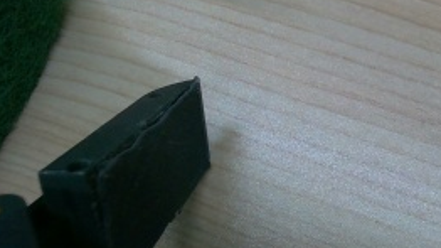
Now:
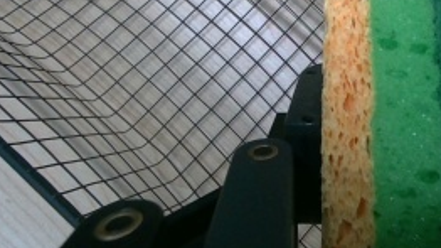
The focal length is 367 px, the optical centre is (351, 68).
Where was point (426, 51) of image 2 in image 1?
moved
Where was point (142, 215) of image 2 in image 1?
on the gripper
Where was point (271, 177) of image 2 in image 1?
on the gripper
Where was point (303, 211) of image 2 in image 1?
on the gripper
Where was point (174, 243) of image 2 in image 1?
on the gripper
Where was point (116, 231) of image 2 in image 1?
on the gripper
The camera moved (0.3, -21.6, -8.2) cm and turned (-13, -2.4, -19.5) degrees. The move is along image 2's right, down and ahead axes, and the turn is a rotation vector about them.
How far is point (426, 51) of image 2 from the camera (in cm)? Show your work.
Match in image 1: it moved, so can't triangulate
Estimated depth ~ 7.0 cm
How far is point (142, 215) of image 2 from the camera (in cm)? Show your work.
Match in image 1: it moves with the camera, so can't triangulate
Estimated depth ~ 5.9 cm
